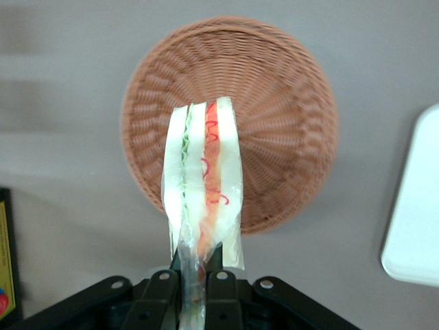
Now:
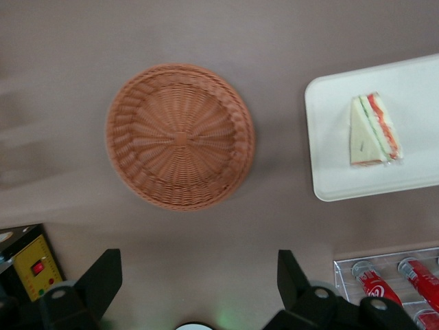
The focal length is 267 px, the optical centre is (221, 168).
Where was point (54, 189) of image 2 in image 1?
[38, 149]
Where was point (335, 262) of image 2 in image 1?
out of view
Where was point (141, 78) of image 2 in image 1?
[200, 29]
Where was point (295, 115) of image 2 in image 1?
[391, 148]
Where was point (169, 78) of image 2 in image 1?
[237, 43]
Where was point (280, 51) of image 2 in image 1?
[403, 52]
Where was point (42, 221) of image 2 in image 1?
[11, 187]
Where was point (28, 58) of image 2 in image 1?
out of view
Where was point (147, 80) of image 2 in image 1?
[206, 34]
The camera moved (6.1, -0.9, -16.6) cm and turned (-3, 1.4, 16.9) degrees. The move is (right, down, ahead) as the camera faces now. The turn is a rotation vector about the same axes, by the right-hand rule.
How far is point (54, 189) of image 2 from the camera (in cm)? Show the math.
In image 1: (38, 149)
Lens distortion: small
With the camera's turn undone = (38, 149) rotated by (3, -1.4, -16.9) degrees = (29, 191)
Parallax in x = 29 - 54 = -25 px
Pixels from centre = 29 - 221 = -192 px
Depth = (focal length × move right - pixels from centre × move ahead) / parallax = (267 × 6.1 - (-192) × (-16.6)) / (-25) = (1628.7 - 3187.2) / (-25) = -1558.5 / (-25) = 62.3 cm
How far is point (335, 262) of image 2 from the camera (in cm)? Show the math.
In image 1: out of view, so can't triangulate
Estimated depth ≈ 64.5 cm
